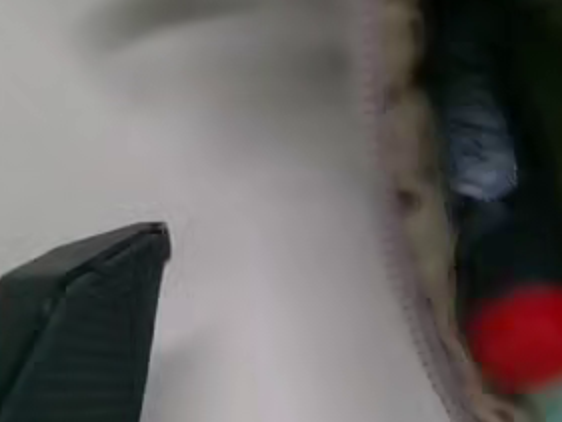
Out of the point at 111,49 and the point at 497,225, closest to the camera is the point at 497,225.
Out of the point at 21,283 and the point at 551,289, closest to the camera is the point at 21,283.
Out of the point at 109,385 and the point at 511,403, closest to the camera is the point at 109,385.
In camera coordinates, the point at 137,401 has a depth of 9.3 cm.
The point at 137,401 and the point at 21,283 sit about 2.3 cm from each other.
